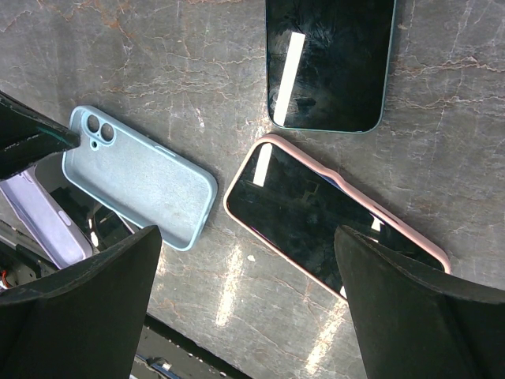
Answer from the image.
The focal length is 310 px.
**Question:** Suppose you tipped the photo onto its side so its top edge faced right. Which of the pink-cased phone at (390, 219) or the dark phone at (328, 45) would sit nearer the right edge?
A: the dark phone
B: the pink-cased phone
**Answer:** A

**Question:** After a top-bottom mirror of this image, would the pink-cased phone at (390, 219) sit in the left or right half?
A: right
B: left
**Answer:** A

